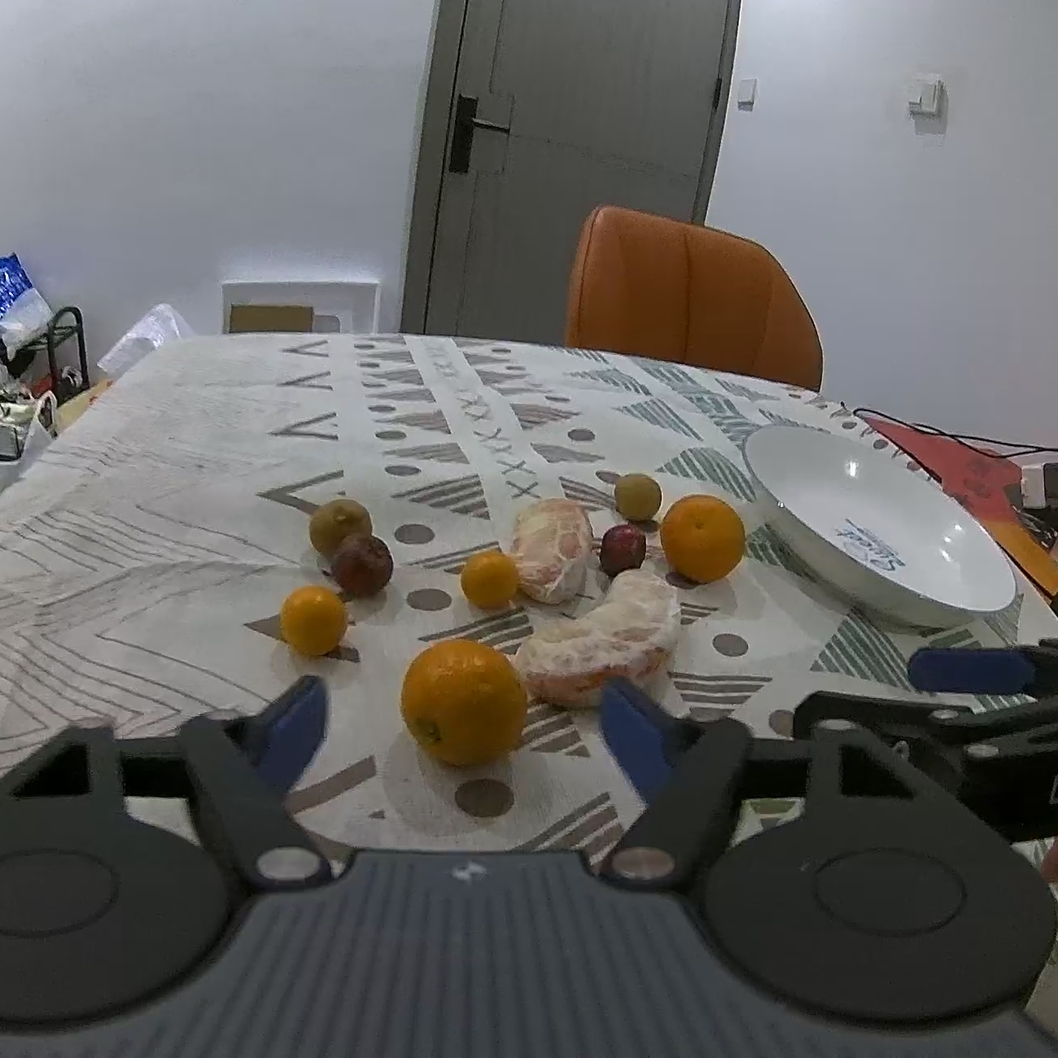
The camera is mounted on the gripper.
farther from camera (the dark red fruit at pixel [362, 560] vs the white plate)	the white plate
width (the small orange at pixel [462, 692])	3.8 cm
